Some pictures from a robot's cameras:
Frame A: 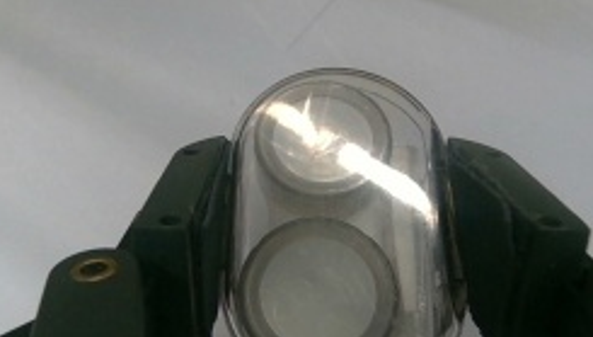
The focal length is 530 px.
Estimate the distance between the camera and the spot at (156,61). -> About 18.0 centimeters.
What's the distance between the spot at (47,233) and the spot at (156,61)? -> About 6.8 centimeters.
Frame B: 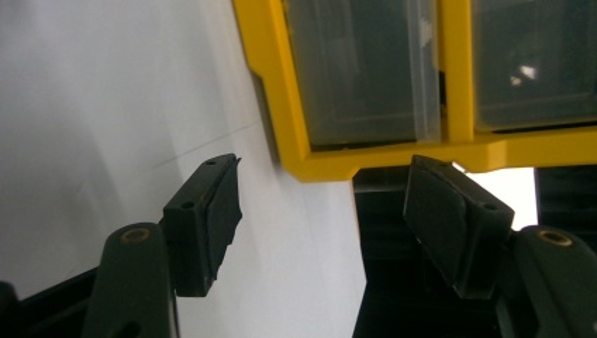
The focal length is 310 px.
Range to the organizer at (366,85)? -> About 17.5 centimeters.
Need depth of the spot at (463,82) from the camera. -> About 15.4 centimeters.
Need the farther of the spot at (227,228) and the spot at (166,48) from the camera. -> The spot at (166,48).
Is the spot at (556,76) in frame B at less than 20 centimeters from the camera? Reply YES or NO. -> YES.
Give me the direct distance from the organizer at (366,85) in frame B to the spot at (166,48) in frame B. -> About 10.6 centimeters.
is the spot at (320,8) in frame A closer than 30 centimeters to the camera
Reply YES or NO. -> YES.
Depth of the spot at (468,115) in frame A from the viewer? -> About 16.2 centimeters.
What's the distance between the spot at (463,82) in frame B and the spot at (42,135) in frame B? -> About 17.3 centimeters.
